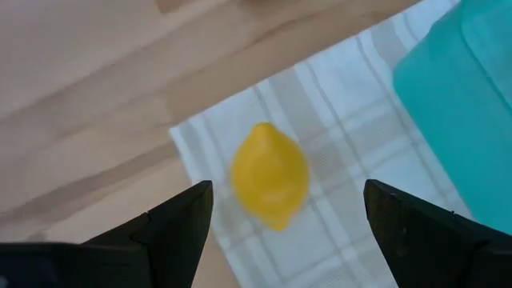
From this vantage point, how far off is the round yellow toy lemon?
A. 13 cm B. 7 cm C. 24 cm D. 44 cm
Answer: A.
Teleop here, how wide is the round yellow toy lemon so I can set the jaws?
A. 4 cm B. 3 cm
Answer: A.
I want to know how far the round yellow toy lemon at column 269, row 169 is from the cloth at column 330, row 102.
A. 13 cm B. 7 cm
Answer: B.
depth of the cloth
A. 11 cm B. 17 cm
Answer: B.
